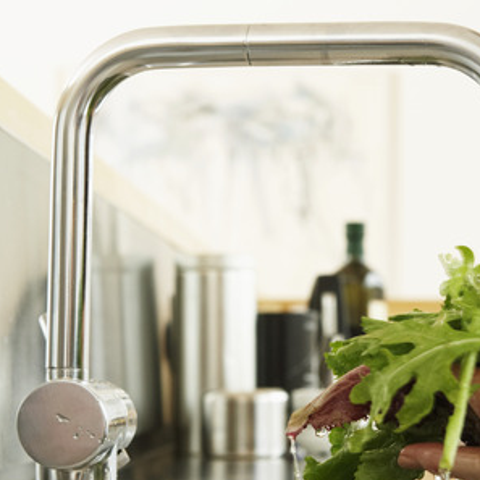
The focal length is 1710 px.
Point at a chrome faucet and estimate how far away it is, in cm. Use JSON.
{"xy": [104, 411], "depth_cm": 71.5}
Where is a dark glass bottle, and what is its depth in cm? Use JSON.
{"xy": [357, 286], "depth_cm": 194.0}
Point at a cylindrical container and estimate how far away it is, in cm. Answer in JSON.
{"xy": [212, 338], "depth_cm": 160.3}
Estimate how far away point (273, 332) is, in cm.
176.7
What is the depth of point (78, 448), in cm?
71.6
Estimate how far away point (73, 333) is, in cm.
74.1
